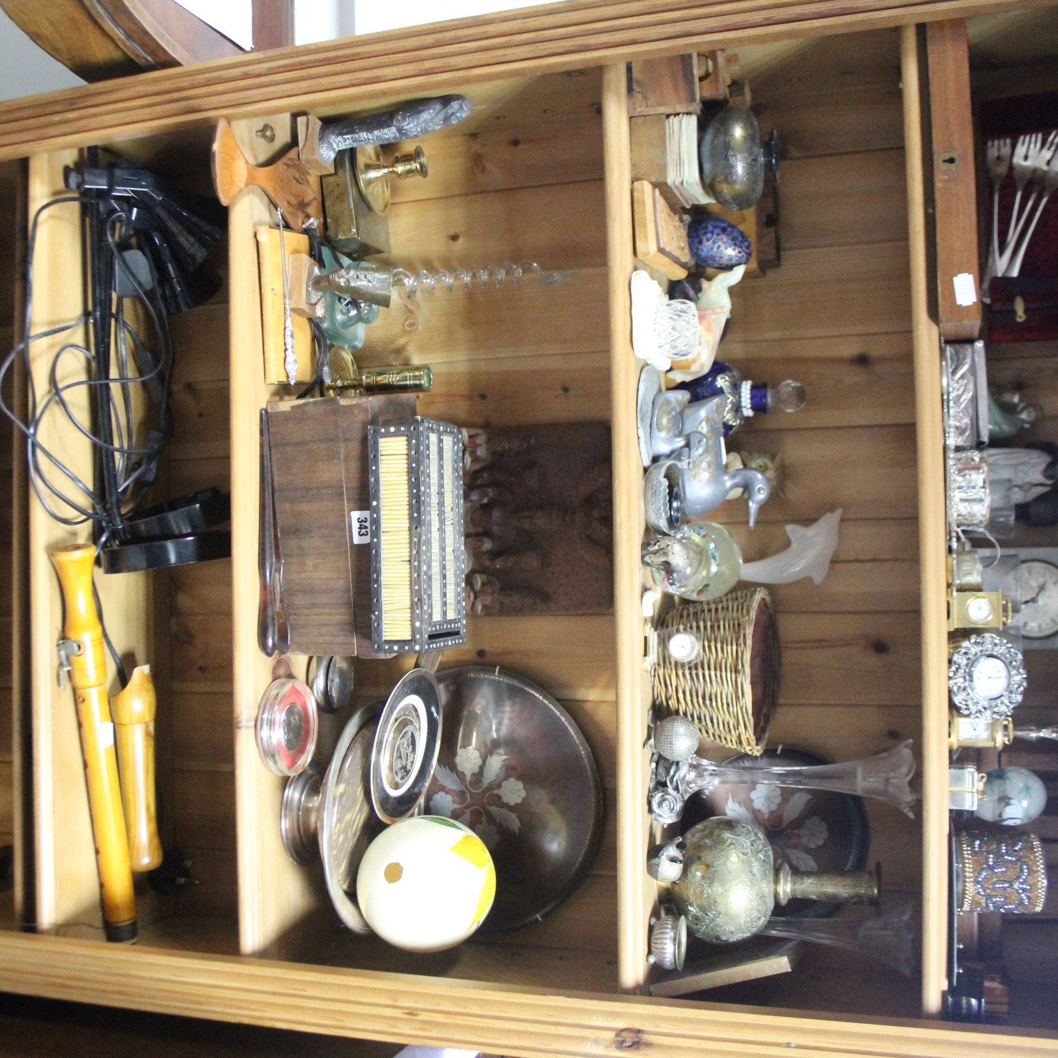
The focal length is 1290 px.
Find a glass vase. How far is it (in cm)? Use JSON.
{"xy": [810, 777], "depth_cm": 136.5}
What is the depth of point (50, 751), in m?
1.428
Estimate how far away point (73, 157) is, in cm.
144.8
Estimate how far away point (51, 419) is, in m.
1.467
